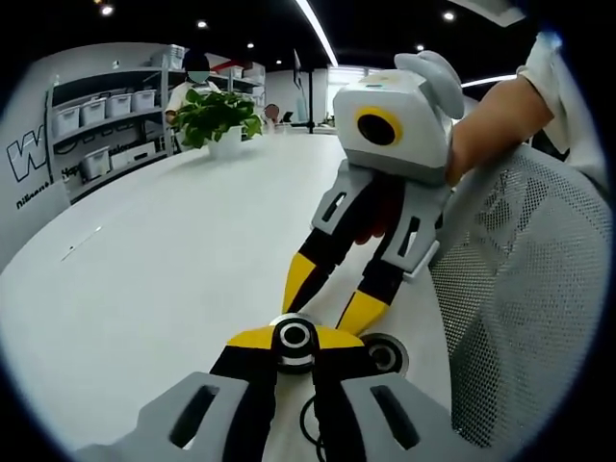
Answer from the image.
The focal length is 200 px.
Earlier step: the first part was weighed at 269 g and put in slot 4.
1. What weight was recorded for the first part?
269 g
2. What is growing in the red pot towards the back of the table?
The pot is white, with a leafy green plant.
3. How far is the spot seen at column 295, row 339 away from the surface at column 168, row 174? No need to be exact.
roughly 710 mm
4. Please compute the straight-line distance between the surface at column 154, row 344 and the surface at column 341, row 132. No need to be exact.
roughly 214 mm
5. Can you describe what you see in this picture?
Two grippers with yellow fingertips meet around a small round ringed object at a white table, with a potted plant and shelves of white bins in the background.
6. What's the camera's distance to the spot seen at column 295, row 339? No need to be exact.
roughly 121 mm
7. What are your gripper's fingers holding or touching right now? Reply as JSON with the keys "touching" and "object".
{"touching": true, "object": "small round object with black and silver rings"}
